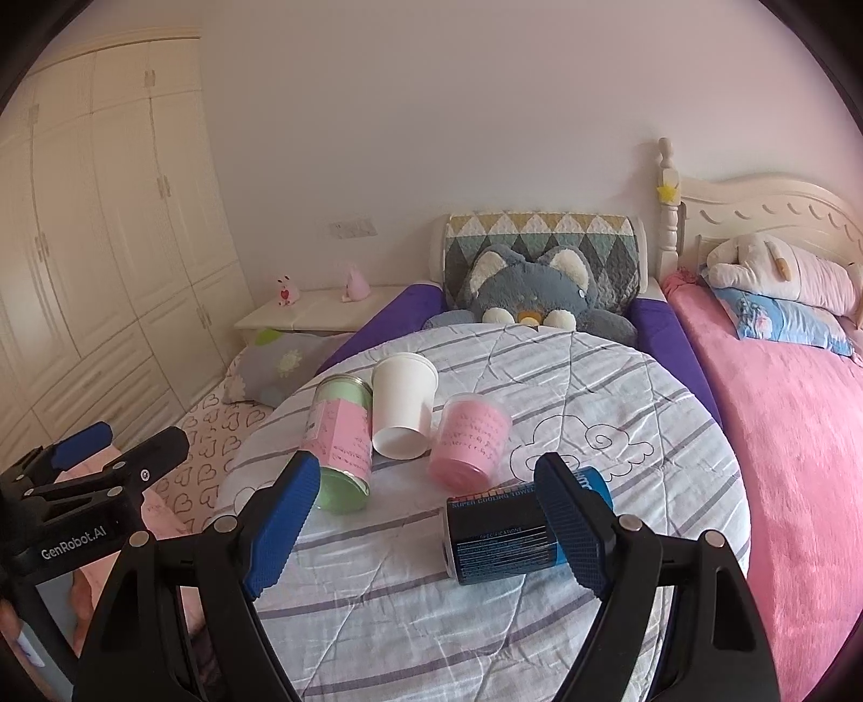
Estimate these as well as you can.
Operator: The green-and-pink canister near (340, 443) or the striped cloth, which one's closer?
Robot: The green-and-pink canister.
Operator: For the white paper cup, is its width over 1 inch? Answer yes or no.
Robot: Yes.
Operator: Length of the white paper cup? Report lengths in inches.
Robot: Roughly 4.3 inches.
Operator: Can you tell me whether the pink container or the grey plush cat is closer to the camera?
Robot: The pink container.
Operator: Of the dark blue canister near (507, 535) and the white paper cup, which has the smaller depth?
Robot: The dark blue canister.
